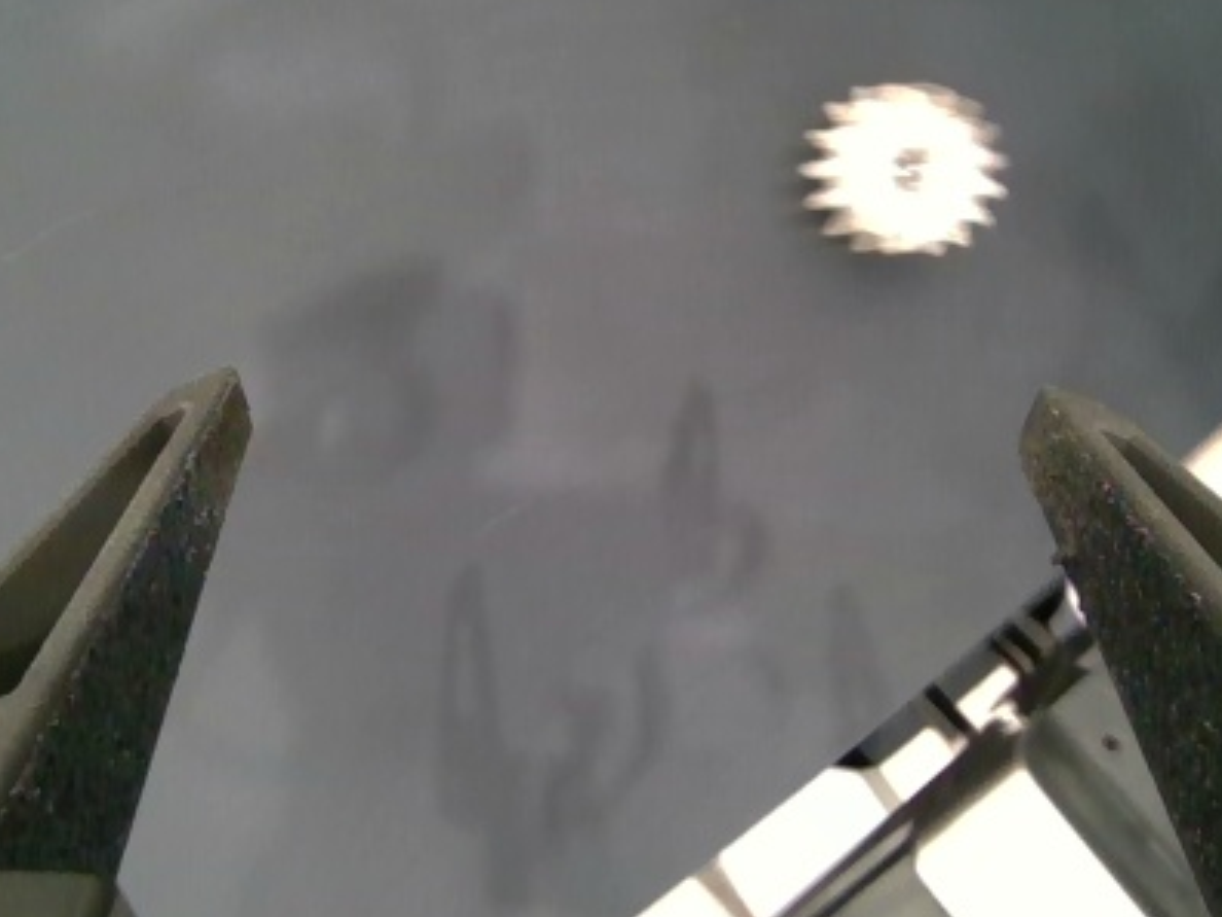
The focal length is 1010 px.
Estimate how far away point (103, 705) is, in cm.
8.4
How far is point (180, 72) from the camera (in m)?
0.241
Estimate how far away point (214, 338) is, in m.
0.252
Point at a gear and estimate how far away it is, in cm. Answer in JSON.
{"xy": [905, 165], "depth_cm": 25.6}
